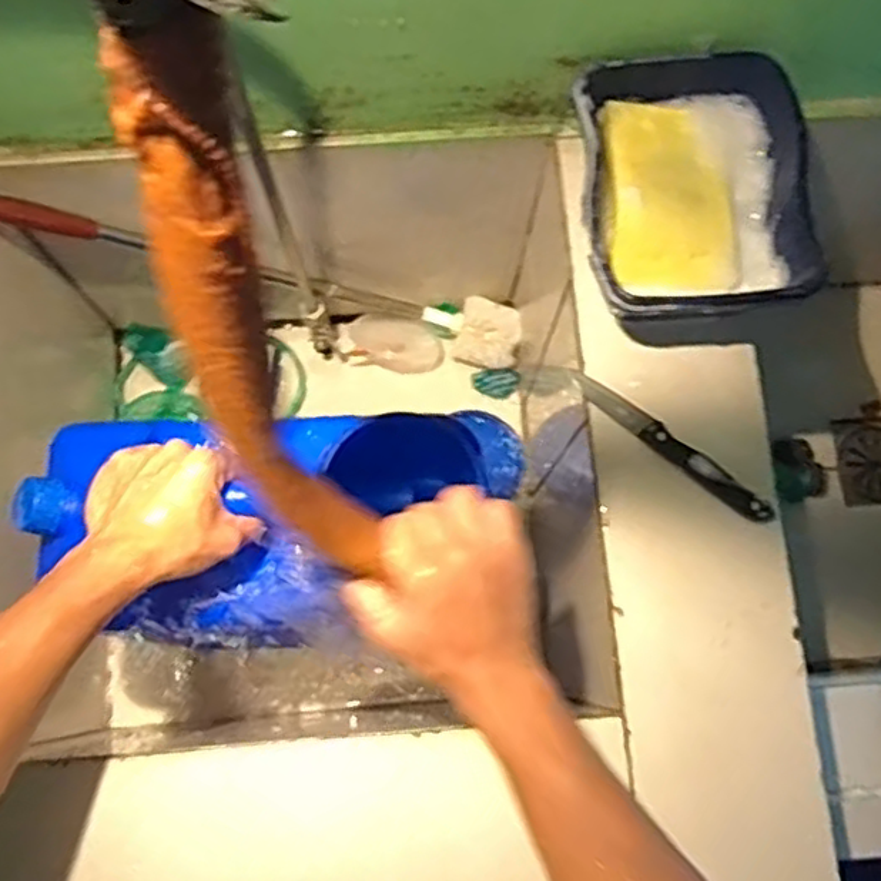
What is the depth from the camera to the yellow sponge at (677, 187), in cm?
64.4
